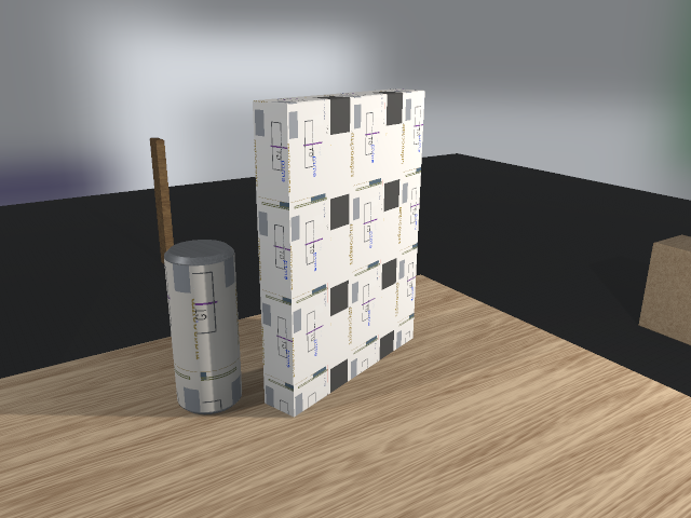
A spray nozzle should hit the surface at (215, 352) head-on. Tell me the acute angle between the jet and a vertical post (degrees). 90
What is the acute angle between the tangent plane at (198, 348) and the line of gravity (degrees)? 0
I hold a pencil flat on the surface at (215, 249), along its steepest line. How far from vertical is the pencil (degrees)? 88
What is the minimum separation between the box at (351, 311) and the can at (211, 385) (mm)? 20
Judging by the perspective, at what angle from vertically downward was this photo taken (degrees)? 71
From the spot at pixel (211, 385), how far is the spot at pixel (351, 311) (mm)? 131
